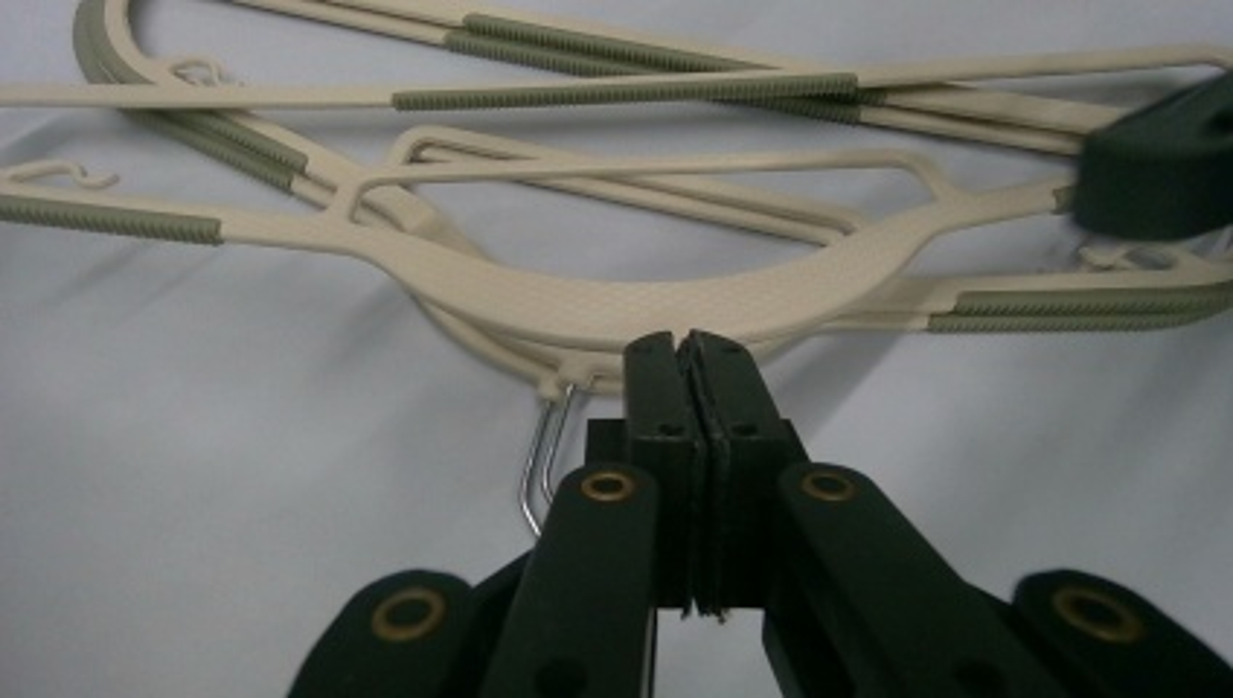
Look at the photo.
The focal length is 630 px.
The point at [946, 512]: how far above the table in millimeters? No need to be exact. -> 0 mm
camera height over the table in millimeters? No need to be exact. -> 166 mm
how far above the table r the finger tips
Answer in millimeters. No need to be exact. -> 60 mm
